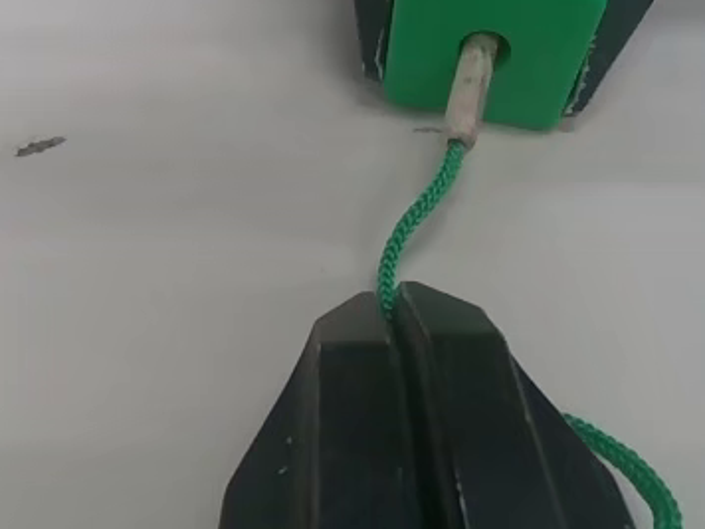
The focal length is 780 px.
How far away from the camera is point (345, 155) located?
0.388 feet

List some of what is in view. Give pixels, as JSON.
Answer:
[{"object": "lace", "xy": [408, 228]}]

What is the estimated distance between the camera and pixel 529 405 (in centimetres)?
7.1

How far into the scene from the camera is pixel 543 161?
0.120 meters

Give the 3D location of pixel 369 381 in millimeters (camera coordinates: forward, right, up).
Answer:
(71, 1, -11)

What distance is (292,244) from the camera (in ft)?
0.355

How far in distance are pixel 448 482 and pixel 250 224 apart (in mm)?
57

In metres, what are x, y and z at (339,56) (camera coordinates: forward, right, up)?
(0.131, -0.002, 0.035)

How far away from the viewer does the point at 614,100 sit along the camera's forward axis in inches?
5.07

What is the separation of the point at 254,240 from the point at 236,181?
0.46 inches

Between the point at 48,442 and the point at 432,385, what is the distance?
0.166ft

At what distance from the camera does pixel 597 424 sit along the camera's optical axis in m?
0.093

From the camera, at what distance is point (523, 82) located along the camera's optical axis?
11.7cm

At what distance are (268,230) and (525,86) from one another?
1.74 inches

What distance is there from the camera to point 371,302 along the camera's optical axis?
0.287 ft
